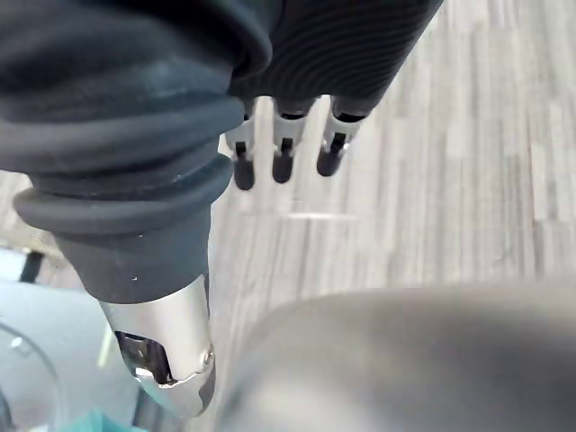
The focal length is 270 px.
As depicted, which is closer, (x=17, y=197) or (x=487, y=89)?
(x=17, y=197)

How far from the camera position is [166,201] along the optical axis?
50mm

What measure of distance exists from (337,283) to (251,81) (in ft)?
1.905

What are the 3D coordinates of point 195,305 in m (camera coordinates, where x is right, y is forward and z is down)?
(-0.021, 0.066, 0.019)

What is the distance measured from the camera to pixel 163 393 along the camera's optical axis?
7.4cm

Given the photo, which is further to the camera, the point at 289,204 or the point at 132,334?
the point at 289,204

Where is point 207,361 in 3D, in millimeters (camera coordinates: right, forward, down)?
(-21, 80, 40)

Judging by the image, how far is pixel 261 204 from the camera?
2.450 feet

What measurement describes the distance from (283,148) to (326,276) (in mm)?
517

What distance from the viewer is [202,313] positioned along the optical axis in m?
0.070

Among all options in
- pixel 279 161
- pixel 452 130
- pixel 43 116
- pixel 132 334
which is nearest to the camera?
pixel 43 116

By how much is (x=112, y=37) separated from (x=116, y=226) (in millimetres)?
28

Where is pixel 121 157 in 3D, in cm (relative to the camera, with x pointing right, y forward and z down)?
(-2.4, 4.0, -1.0)

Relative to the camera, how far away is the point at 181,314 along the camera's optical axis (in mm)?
64

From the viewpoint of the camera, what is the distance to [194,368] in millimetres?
74

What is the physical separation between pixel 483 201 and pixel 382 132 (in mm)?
277

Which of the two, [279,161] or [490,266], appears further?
[490,266]

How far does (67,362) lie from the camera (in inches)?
17.28

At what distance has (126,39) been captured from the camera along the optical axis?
33mm

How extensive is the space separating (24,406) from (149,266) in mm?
545

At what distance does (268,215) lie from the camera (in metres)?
0.727

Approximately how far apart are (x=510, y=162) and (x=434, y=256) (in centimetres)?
25.7

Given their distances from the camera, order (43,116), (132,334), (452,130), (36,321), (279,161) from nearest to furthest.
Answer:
(43,116) → (132,334) → (279,161) → (36,321) → (452,130)
